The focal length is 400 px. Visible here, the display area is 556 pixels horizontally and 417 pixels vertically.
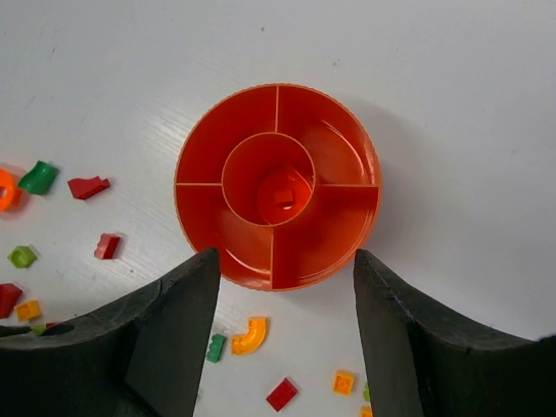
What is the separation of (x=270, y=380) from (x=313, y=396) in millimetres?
41

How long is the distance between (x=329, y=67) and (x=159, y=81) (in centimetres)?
17.1

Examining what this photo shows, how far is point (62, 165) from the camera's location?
42.0cm

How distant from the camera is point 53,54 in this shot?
43.4cm

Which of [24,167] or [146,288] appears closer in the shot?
[146,288]

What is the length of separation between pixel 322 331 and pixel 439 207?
0.15m

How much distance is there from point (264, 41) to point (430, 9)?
6.41 inches

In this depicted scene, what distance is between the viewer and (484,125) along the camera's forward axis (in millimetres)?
354

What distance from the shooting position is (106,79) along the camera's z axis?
16.58 inches

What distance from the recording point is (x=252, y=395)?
0.36m

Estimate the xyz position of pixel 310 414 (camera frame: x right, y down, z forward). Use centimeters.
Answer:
(2.9, 18.4, 35.5)

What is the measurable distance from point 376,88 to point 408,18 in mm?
75

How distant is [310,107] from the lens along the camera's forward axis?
12.55 inches

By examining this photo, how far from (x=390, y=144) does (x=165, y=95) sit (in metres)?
0.23

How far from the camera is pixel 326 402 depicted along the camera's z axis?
1.161ft

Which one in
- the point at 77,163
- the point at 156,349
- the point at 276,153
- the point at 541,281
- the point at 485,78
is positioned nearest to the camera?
the point at 156,349

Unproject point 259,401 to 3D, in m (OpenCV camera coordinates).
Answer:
(-0.017, 0.175, 0.364)

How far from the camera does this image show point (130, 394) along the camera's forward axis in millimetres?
74

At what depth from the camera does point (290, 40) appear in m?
0.39

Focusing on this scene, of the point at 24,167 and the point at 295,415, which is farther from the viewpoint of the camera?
the point at 24,167

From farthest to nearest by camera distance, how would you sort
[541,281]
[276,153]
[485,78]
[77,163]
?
[77,163], [485,78], [541,281], [276,153]

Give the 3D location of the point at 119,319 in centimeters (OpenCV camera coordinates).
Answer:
(-3.3, 2.3, 8.4)

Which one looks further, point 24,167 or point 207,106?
point 24,167
